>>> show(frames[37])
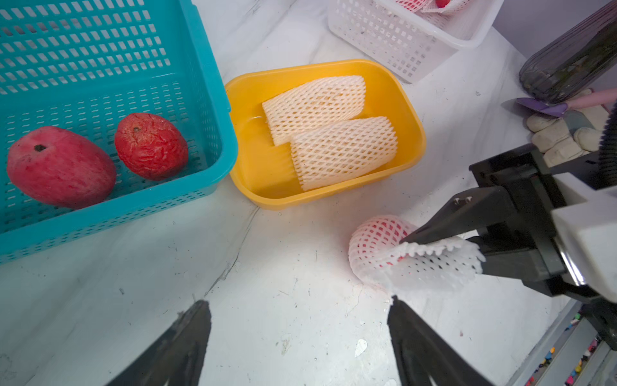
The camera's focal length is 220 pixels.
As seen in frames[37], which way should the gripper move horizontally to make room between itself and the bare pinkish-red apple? right
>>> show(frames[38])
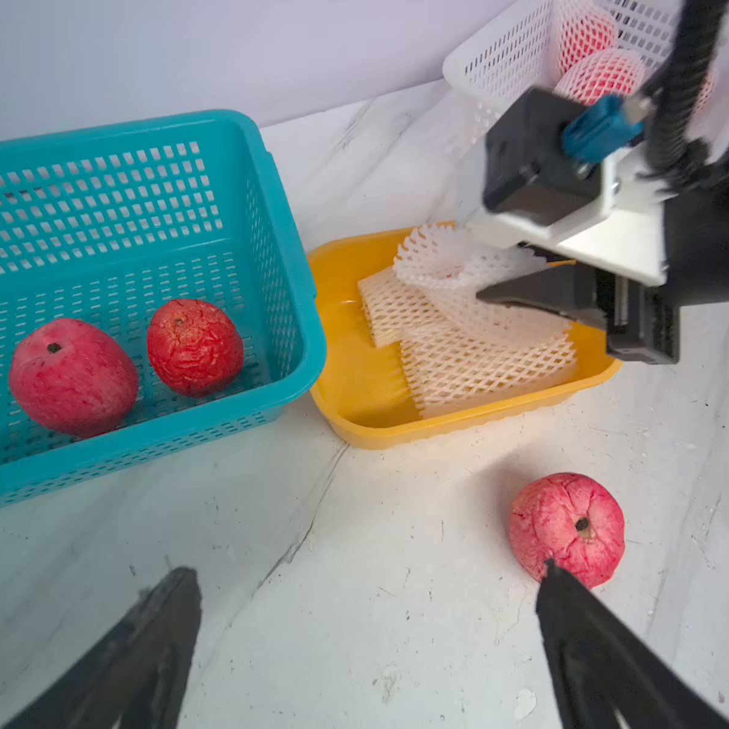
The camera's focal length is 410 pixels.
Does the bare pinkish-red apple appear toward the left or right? right
